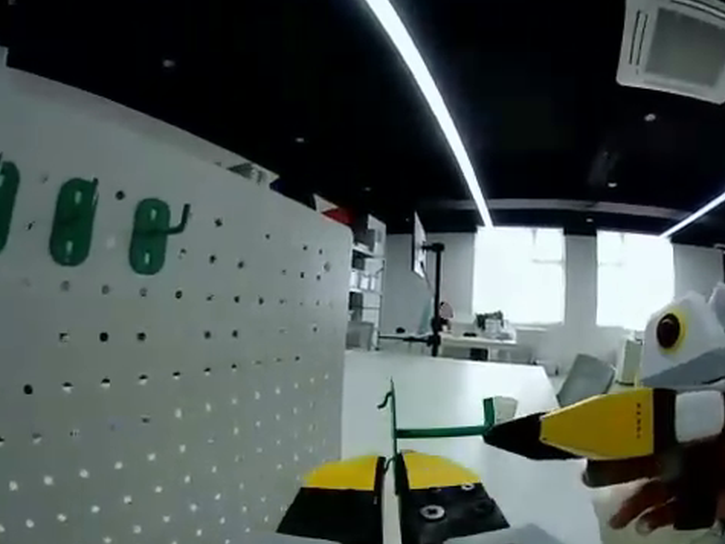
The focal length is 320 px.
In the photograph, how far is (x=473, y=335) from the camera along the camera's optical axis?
362.2 centimetres

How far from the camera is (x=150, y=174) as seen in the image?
0.16 m

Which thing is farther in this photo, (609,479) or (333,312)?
(333,312)

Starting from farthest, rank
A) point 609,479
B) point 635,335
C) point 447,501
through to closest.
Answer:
1. point 635,335
2. point 609,479
3. point 447,501

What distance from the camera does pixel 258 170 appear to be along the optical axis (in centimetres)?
295.0

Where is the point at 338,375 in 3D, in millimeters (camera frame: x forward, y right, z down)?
(353, -29, 116)

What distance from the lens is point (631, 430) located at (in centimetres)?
6.6

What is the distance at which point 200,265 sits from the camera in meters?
0.20

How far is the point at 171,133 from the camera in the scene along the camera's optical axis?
2372mm

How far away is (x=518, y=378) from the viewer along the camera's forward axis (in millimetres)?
1258

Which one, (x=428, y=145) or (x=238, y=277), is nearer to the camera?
(x=238, y=277)

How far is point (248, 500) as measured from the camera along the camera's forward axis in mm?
215

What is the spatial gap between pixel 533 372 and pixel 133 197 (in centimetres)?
170.8

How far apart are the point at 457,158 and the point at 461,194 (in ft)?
5.22

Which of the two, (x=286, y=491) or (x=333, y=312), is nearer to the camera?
(x=286, y=491)

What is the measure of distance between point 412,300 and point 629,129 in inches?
157.63

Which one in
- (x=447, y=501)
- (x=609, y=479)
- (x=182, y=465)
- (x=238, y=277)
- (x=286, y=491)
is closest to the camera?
(x=447, y=501)

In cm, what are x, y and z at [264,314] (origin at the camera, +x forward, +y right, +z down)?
(25.2, -7.9, 3.3)

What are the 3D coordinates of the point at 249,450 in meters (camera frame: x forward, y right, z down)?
(0.226, -0.096, 0.143)

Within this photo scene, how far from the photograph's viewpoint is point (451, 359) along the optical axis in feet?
5.79

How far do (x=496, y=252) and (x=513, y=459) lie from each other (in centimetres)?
516.4

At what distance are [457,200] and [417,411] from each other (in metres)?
4.47

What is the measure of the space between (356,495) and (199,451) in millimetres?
174
